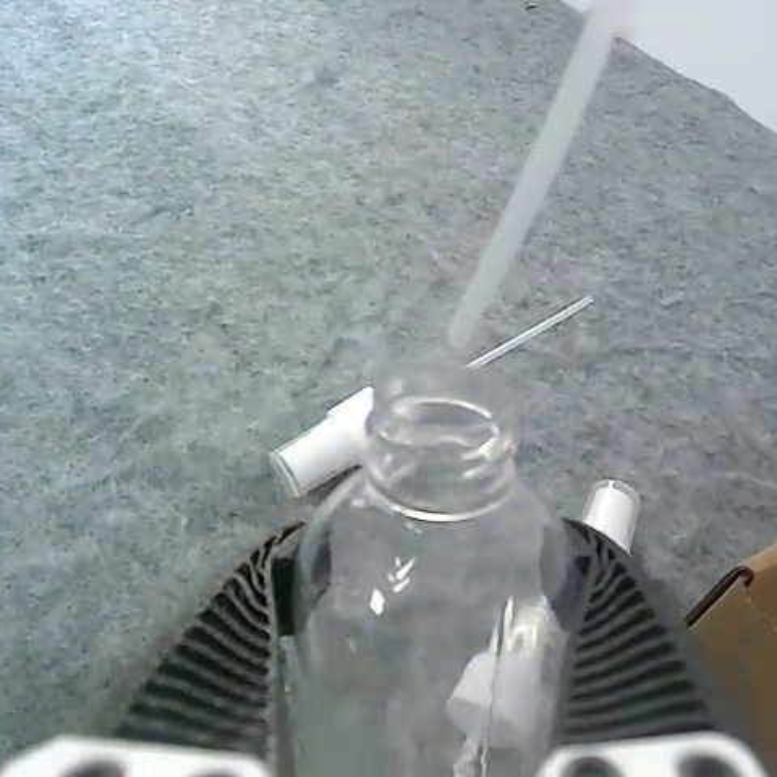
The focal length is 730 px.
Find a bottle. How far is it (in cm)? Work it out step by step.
Location: (408, 619)
Edges: (297, 569), (569, 574)
Size in the image = sqrt((569 - 297)^2 + (574 - 569)^2) = 272 px
Physical size: about 4.4 cm
Depth = focal length * physical size / size in the image = 730 * 4.4 / 272 = 11.8 cm
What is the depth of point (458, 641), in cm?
11.7
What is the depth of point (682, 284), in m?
0.308
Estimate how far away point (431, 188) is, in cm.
32.4
